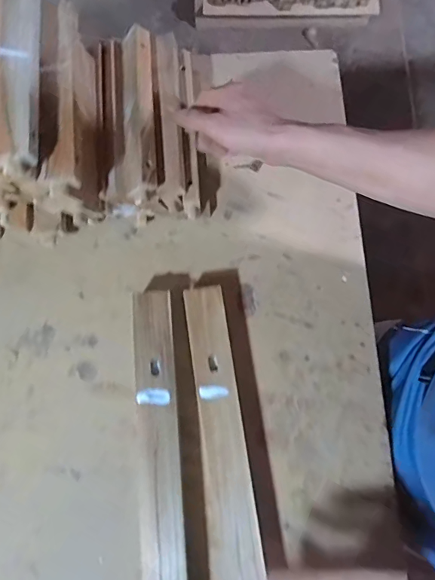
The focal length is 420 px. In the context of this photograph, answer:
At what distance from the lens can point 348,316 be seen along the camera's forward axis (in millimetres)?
543

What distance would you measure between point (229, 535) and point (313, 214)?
39.1cm

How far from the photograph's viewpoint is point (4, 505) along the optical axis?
0.50m

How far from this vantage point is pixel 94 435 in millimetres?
527

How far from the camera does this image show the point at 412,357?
53.7 cm

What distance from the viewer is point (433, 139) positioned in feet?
1.16

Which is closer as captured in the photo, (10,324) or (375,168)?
(375,168)

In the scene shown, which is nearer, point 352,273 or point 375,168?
point 375,168

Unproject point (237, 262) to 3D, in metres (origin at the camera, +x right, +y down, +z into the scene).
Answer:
(0.025, -0.037, 0.550)

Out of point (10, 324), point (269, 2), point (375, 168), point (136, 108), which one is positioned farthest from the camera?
point (269, 2)

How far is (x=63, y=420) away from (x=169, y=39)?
19.63 inches

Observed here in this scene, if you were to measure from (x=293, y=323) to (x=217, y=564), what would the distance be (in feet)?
0.89

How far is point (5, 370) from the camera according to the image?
1.742ft

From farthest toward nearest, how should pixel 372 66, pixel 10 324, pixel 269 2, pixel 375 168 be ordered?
pixel 372 66
pixel 269 2
pixel 10 324
pixel 375 168

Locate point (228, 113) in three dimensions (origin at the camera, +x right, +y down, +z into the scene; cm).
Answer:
(1.2, -18.5, 43.2)

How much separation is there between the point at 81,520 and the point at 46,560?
0.05 m

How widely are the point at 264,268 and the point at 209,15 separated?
1.38 metres

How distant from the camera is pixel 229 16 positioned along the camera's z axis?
1.51m

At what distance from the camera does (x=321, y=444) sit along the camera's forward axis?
0.51 meters

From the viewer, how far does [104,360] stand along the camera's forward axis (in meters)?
0.53

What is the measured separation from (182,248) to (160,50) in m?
0.25

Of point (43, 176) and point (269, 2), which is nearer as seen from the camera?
point (43, 176)

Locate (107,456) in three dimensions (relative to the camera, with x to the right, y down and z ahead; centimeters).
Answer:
(-13.2, 19.9, 51.7)
